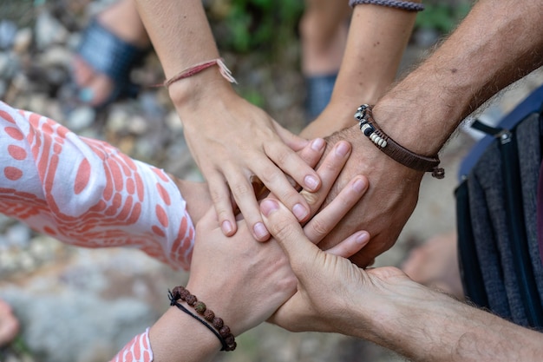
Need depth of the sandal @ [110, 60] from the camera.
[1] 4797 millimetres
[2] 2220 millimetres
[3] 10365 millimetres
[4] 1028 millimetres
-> [4] 1028 millimetres
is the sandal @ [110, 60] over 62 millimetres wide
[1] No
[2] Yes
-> [2] Yes
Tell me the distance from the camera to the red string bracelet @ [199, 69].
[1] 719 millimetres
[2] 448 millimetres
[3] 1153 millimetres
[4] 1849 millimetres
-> [1] 719 millimetres
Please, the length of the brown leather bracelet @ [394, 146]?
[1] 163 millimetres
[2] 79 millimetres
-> [2] 79 millimetres
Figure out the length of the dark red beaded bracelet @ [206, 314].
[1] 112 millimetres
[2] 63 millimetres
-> [2] 63 millimetres
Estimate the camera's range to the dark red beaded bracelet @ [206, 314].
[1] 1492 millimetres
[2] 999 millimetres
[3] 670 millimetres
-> [3] 670 millimetres
